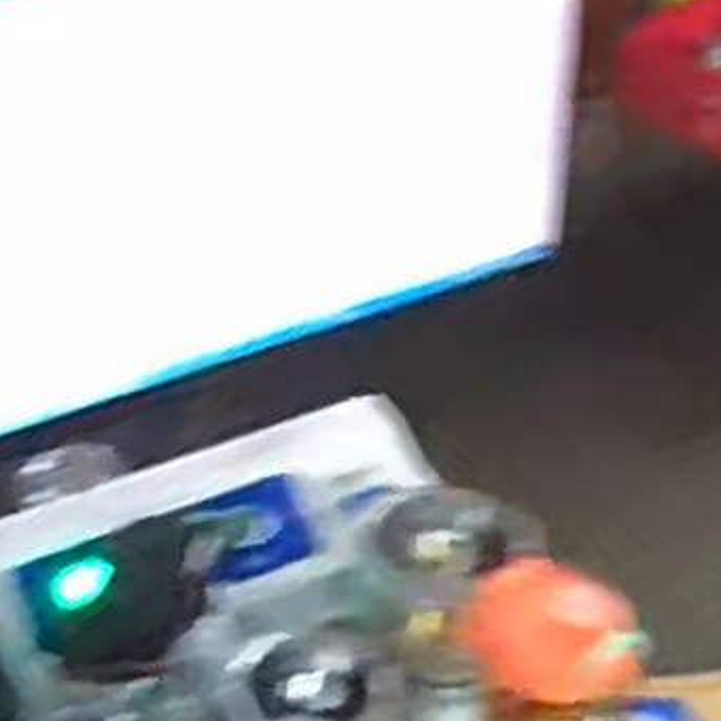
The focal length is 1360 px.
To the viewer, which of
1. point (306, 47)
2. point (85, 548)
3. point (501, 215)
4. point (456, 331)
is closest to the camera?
point (306, 47)

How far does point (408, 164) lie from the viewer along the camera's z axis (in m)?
0.81

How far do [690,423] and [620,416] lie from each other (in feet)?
0.40

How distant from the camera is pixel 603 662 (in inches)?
29.70

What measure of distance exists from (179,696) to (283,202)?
11.96 inches

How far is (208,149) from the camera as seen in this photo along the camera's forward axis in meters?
0.75

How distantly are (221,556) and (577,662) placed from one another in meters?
0.32

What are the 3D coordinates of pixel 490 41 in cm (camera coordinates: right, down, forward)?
(7.5, -18.3, 77.7)

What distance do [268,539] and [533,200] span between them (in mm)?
322

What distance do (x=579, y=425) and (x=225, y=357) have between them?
1.60 m

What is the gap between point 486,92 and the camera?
31.29 inches

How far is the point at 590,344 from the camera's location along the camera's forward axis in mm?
2324

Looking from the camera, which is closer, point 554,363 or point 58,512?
point 58,512

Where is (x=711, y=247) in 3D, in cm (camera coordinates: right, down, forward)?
(57.4, -18.9, 228.3)

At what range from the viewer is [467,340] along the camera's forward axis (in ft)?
7.59

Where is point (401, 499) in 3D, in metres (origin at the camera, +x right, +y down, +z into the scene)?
(0.028, 0.096, 0.965)

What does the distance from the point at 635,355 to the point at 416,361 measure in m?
0.36

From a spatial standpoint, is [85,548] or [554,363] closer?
[85,548]

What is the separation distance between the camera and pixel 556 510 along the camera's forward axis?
92.73 inches

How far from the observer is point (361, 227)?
0.82 meters

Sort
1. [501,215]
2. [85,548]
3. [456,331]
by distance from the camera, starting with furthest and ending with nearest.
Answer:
[456,331] → [85,548] → [501,215]

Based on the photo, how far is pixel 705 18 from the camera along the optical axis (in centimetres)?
259.7

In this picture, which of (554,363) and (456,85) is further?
(554,363)
